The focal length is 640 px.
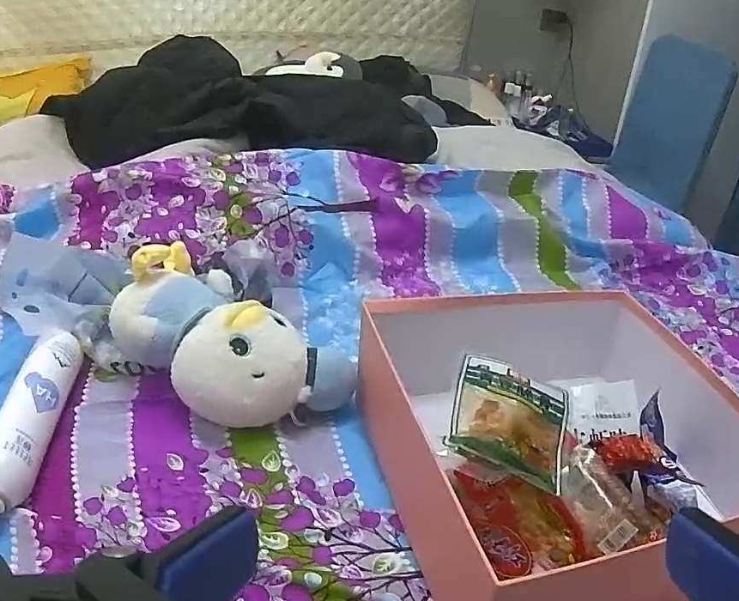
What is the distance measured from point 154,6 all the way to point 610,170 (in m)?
1.612

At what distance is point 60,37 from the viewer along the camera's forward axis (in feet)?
5.697

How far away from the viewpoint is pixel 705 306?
90.5cm

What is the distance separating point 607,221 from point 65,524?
920 millimetres

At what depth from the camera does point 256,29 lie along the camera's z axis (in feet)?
6.357

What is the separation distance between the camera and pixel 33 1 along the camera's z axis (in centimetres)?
165.5

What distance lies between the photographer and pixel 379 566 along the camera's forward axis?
1.600ft

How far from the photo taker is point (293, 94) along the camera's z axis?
124.7 cm

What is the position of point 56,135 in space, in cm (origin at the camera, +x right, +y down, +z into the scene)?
(-59.0, -31.5, 107.1)

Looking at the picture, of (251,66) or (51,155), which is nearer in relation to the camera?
(51,155)

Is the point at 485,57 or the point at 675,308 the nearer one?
the point at 675,308

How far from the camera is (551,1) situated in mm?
2188

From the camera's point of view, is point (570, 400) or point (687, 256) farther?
point (687, 256)

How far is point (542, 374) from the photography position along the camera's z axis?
72.3 cm

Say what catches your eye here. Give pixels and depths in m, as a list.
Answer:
- plush doll (226,354): 0.580 m
- blue chair (681,126): 1.786 m
- pink box (552,594): 0.355 m
- white bottle (28,418): 0.533 m

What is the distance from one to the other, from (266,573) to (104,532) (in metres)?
0.144

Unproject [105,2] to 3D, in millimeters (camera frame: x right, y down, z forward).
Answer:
(-854, -941, 1743)

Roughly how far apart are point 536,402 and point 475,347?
0.525 feet
